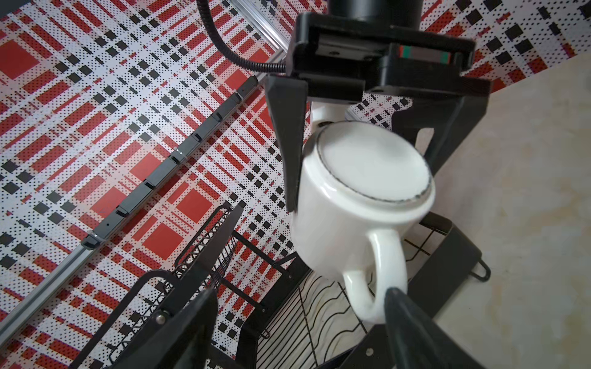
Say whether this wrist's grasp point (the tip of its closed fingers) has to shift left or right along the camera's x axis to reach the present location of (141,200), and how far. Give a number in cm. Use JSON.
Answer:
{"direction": "left", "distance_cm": 39.2}

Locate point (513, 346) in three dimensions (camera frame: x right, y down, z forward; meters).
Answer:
(0.189, 0.135, 0.182)

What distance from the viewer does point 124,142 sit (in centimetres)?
54.5

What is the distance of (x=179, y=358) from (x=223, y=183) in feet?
1.963

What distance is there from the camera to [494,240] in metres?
0.248

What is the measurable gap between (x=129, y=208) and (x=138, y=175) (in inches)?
3.55

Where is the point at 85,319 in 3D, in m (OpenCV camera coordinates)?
(-0.500, 0.301, 0.485)

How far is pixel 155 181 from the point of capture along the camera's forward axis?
0.526 m

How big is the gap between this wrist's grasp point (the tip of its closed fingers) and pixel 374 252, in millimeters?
42

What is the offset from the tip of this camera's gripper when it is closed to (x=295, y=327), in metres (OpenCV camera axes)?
(-0.006, 0.224, 0.325)

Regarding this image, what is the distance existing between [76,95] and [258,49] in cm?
51.4

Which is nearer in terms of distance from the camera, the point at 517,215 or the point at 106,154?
the point at 517,215

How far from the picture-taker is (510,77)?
1.423 feet

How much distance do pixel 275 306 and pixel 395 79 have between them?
1.715 feet

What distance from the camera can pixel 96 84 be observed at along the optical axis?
53.7cm

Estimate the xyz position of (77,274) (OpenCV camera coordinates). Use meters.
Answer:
(-0.522, 0.202, 0.487)

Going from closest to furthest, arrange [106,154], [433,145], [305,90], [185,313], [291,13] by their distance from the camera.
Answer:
[185,313], [305,90], [433,145], [106,154], [291,13]

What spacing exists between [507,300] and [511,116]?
0.974ft

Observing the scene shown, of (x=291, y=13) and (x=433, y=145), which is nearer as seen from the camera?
(x=433, y=145)

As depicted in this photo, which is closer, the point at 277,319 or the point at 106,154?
the point at 277,319

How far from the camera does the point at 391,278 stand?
0.097 metres

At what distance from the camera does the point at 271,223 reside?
0.688m

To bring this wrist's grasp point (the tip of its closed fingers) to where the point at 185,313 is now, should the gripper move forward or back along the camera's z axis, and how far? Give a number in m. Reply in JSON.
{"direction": "back", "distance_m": 0.020}

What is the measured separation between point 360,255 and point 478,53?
21.80 inches

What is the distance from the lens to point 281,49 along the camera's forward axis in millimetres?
715

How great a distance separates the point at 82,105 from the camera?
0.522 metres

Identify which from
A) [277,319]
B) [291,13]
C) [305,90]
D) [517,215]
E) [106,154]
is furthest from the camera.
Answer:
[291,13]
